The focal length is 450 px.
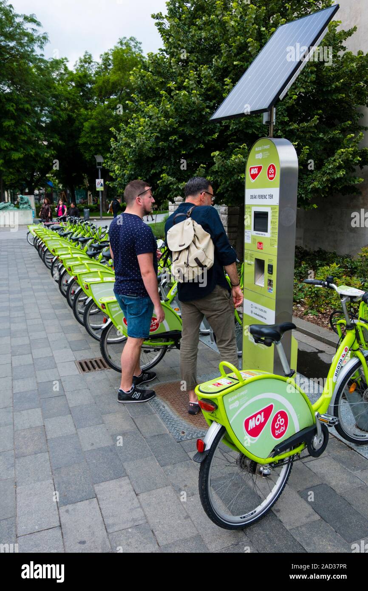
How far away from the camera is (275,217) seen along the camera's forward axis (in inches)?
126

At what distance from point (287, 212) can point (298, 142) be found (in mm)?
4669

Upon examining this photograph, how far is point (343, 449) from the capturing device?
10.7 ft

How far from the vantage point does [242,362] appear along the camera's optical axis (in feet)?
13.0

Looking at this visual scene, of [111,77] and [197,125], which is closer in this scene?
[197,125]

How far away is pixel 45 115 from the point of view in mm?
30891

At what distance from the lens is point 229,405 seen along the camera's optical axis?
226 cm

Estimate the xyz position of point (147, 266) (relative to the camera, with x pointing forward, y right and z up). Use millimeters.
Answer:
(3621, -291, 230)

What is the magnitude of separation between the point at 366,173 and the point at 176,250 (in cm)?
597

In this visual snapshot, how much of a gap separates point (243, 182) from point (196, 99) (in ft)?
5.06

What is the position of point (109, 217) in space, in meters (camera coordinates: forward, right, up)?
(36.81, -6.04, 6.39)

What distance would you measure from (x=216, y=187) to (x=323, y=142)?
78.7 inches

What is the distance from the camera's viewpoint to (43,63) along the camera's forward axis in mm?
29375

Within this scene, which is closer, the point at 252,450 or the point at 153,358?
the point at 252,450

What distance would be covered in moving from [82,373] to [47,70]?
30539 millimetres

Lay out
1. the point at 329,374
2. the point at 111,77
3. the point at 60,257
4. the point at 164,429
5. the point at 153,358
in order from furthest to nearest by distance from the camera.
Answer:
the point at 111,77 → the point at 60,257 → the point at 153,358 → the point at 164,429 → the point at 329,374

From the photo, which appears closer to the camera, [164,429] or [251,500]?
[251,500]

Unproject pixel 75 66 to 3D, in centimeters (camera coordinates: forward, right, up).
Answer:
(3734, -898, 1892)

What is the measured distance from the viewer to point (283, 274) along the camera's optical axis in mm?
3260

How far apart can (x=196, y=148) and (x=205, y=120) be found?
51cm

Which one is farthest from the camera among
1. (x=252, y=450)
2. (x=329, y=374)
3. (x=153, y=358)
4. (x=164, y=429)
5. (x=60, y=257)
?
(x=60, y=257)

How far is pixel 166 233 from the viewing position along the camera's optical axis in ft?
11.7

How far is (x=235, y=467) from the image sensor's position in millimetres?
2662
